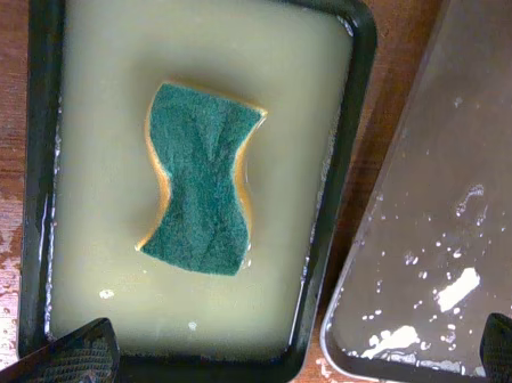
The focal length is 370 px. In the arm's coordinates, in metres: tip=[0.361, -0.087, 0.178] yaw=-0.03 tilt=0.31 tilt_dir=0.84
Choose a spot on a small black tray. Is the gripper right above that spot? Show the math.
Small black tray: at (40, 171)
Going straight down, the gripper lands at: (251, 199)
Gap right in the image ≈ -0.125 m
Gap up in the image ≈ 0.025 m
Image right, in the arm's axes = (cos(yaw), sin(yaw)) = (cos(-0.03), sin(-0.03)) = (1.000, -0.030)
Image up, in the arm's axes = (-sin(yaw), cos(yaw)) = (0.030, 1.000)
Move = gap right × image right + gap up × image up = -0.125 × (1.000, -0.030) + 0.025 × (0.030, 1.000) = (-0.124, 0.029) m
New position = tip + move = (0.361, -0.087) + (-0.124, 0.029) = (0.237, -0.058) m
Distance to move = √((-0.124)² + 0.029²) = 0.127 m
Lined up (within 0.02 m)? 0.127 ≥ 0.02, so no
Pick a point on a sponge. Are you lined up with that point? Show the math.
Sponge: at (201, 177)
Going straight down, the gripper lands at: (251, 199)
Gap right in the image ≈ -0.033 m
Gap up in the image ≈ 0.019 m
Image right, in the arm's axes = (cos(yaw), sin(yaw)) = (cos(-0.03), sin(-0.03)) = (1.000, -0.030)
Image up, in the arm's axes = (-sin(yaw), cos(yaw)) = (0.030, 1.000)
Move = gap right × image right + gap up × image up = -0.033 × (1.000, -0.030) + 0.019 × (0.030, 1.000) = (-0.032, 0.020) m
New position = tip + move = (0.361, -0.087) + (-0.032, 0.020) = (0.329, -0.067) m
Distance to move = √((-0.032)² + 0.020²) = 0.038 m
Lined up (within 0.02 m)? 0.038 ≥ 0.02, so no
